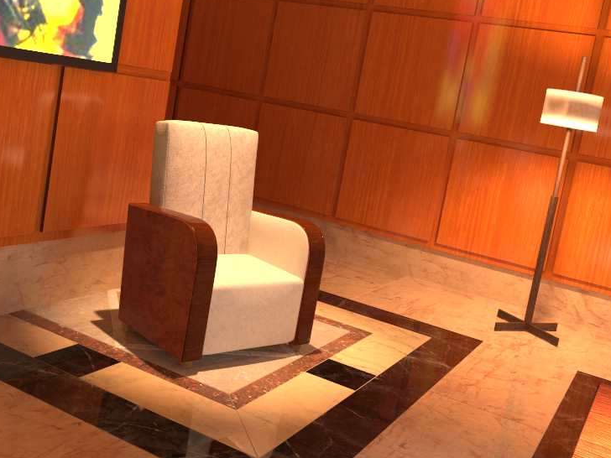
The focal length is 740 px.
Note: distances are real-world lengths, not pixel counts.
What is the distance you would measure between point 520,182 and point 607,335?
110 cm

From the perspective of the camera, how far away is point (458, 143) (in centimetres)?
516

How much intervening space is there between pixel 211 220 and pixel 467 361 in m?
1.48

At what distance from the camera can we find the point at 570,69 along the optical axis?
15.7 feet

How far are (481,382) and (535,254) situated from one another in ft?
5.56

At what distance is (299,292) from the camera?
11.2 ft

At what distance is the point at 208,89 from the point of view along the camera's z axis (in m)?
6.09

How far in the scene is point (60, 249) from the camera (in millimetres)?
3504

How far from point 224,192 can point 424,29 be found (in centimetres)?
244

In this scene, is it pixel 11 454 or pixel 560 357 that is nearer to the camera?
pixel 11 454

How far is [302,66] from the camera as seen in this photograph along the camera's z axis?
18.6ft

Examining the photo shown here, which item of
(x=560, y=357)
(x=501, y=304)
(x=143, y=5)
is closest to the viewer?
(x=143, y=5)

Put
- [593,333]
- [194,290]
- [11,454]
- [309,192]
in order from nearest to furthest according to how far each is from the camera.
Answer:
[11,454], [194,290], [593,333], [309,192]

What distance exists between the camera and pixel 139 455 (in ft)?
7.74

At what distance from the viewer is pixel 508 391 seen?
11.5 ft

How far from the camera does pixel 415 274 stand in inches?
215

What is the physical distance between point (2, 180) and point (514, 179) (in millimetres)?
3306

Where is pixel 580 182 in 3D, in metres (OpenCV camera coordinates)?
(1.77, -0.30, 4.83)

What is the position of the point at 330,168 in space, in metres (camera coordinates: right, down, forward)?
(0.19, -0.46, 5.63)

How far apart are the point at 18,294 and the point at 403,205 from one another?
9.50 feet

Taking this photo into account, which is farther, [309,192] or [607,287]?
[309,192]

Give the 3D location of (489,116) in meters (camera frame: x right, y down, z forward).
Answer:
(1.25, -0.77, 5.05)

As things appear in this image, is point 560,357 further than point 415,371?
Yes
